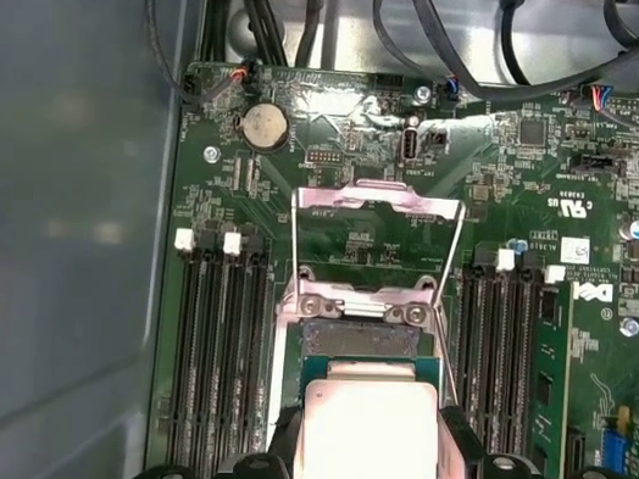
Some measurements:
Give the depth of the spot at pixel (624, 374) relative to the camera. 8 in or so.
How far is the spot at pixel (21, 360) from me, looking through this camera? It's about 5 in away.
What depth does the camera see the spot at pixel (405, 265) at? The depth is 9 in.
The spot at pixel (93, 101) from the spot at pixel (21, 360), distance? It's about 3 in.
